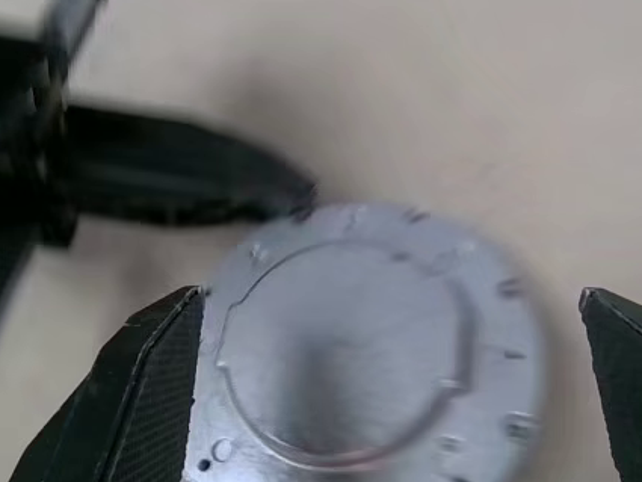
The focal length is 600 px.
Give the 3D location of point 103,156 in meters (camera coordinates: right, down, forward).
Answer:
(-0.057, -0.022, 0.155)

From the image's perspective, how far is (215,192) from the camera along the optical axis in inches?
6.10

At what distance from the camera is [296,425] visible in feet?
0.452

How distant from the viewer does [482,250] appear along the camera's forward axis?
15.3cm

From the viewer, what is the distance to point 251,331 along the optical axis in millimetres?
150

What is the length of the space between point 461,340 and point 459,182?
0.063 m

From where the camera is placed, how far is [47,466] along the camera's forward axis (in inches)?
2.55

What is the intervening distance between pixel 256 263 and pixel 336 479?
58 millimetres

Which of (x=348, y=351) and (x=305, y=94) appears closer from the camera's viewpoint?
(x=348, y=351)

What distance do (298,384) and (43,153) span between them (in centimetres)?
8.4

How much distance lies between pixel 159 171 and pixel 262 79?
8.0 centimetres

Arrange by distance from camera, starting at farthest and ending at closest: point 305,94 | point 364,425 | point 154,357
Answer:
1. point 305,94
2. point 364,425
3. point 154,357

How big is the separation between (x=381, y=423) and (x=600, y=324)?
0.058 meters

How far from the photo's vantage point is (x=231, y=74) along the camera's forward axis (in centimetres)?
22.2

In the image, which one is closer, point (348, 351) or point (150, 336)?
point (150, 336)

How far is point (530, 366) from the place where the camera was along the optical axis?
0.139 m

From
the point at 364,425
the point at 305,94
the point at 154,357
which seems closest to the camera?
the point at 154,357

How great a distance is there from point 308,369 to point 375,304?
2.3 cm

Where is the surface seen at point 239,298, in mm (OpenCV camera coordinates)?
(-21, 15, 156)

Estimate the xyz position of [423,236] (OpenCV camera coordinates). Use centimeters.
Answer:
(2.7, -0.1, 15.6)

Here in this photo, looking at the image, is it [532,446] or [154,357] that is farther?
[532,446]

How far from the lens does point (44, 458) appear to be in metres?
0.066

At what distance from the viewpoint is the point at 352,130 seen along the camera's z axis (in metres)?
0.203
